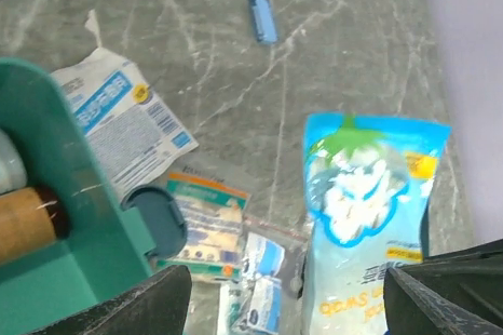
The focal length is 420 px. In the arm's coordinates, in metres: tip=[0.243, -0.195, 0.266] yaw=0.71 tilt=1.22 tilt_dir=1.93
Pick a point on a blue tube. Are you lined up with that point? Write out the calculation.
Blue tube: pixel (261, 10)
Going straight down, the gripper lands at: (91, 298)
Offset right in the picture: about 0.141 m
Offset up in the picture: about 0.327 m
Picture right, in the arm's axes = (cos(yaw), sin(yaw)) = (cos(0.71), sin(0.71)) = (0.758, 0.652)
Picture up, in the arm's axes = (-sin(yaw), cos(yaw)) = (-0.652, 0.758)
Move = offset right * picture right + offset up * picture up = 0.141 * (0.758, 0.652) + 0.327 * (-0.652, 0.758) = (-0.106, 0.340) m
Goal = tip + move = (0.243, -0.195) + (-0.106, 0.340) = (0.137, 0.145) m
Length of the move = sqrt((-0.106)^2 + 0.340^2) = 0.356 m
Lined up (within 0.02 m)? 0.356 >= 0.02, so no
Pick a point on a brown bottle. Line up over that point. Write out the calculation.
Brown bottle: pixel (4, 227)
Going straight down, the gripper lands at: (91, 298)
Offset right in the picture: about -0.069 m
Offset up in the picture: about 0.041 m
Picture right, in the arm's axes = (cos(yaw), sin(yaw)) = (cos(0.71), sin(0.71)) = (0.758, 0.652)
Picture up, in the arm's axes = (-sin(yaw), cos(yaw)) = (-0.652, 0.758)
Move = offset right * picture right + offset up * picture up = -0.069 * (0.758, 0.652) + 0.041 * (-0.652, 0.758) = (-0.079, -0.014) m
Goal = tip + move = (0.243, -0.195) + (-0.079, -0.014) = (0.164, -0.209) m
Length of the move = sqrt((-0.079)^2 + (-0.014)^2) = 0.080 m
Lined up to begin with (within 0.02 m)? 0.080 >= 0.02, so no
